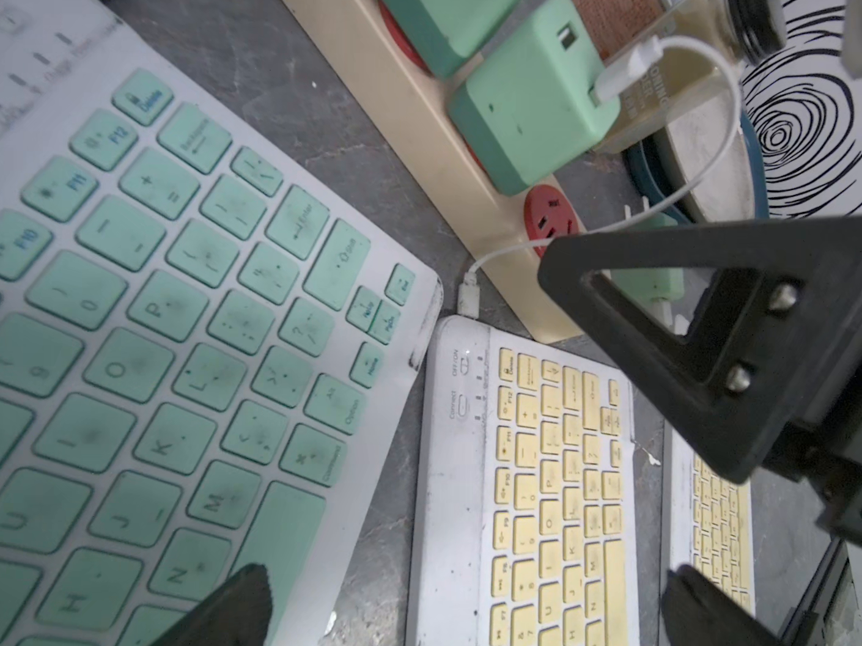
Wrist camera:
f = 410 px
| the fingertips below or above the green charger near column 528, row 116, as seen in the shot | below |
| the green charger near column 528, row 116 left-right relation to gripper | right |
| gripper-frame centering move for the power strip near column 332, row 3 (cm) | left 5 / up 12 |
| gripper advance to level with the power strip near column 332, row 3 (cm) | 11 |
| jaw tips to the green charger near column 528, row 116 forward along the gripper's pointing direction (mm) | 87 |
